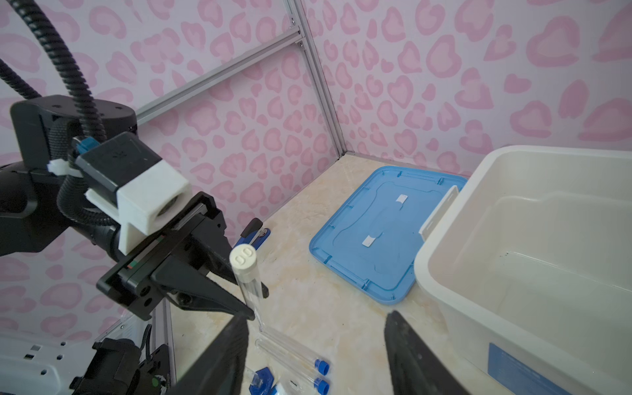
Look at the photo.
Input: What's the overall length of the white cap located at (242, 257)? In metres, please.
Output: around 0.021m
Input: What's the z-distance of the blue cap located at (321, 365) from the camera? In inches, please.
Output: around 13.4in
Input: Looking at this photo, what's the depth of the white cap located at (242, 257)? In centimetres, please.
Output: around 12.9cm
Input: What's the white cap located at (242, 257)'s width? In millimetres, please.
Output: around 15mm
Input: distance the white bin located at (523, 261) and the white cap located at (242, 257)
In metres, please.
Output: around 0.429m
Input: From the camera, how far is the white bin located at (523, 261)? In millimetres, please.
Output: around 342mm
